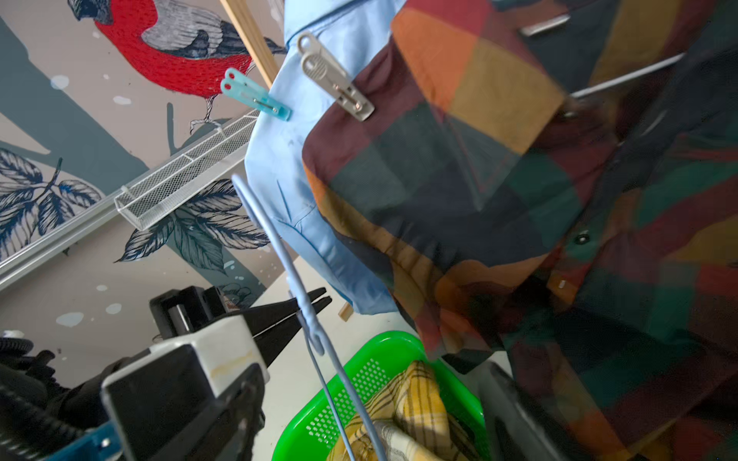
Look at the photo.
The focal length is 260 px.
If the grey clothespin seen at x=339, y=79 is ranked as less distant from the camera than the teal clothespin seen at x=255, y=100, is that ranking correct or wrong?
correct
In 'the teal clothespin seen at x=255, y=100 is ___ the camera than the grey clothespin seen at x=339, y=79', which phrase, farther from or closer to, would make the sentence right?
farther from
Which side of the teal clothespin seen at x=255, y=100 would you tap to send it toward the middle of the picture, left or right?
left
